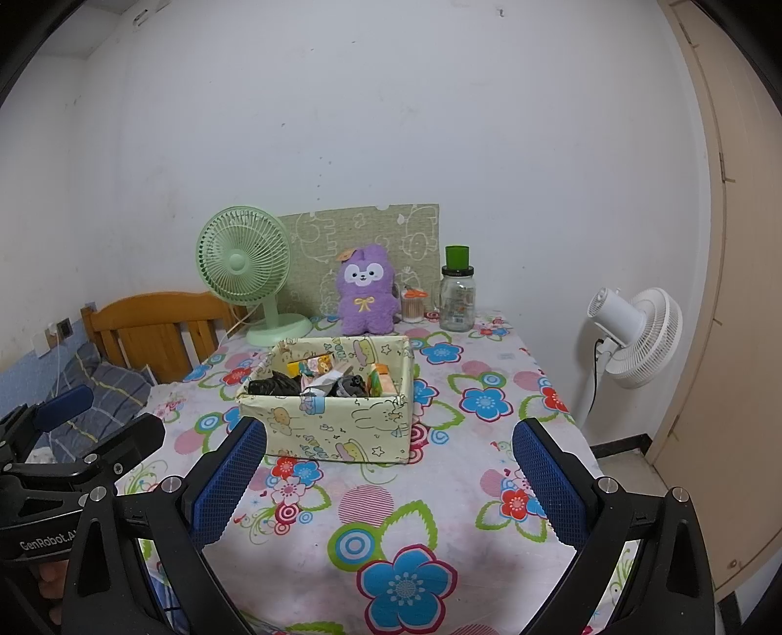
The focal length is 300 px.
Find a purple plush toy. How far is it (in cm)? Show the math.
Location: (365, 279)
Edge pixels: (339, 293), (392, 287)
Size in pixels = √((392 − 339)² + (293 − 287)²) = 53 px
True size ≈ 12.2 cm
Depth = focal length × true size ÷ size in pixels = 300 × 12.2 ÷ 53 = 69.1 cm
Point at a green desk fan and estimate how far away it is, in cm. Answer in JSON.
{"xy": [243, 254], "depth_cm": 53.2}
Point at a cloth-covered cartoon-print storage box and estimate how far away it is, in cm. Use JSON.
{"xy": [327, 428], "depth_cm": 30.9}
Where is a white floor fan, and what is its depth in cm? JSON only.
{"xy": [641, 329], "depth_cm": 56.4}
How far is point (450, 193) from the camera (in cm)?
67.7
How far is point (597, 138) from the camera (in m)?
0.555
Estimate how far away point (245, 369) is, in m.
0.564
